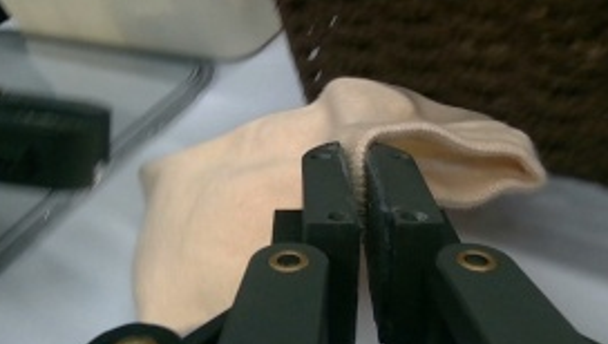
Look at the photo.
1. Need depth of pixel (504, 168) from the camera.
13.4 cm.
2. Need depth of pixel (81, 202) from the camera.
24.2 cm.
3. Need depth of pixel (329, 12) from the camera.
19.7 cm.
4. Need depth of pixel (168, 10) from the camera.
30.4 cm.
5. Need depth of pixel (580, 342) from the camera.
5.5 cm.
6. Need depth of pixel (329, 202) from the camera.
8.5 cm.
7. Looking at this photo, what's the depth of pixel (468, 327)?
6.1 cm.
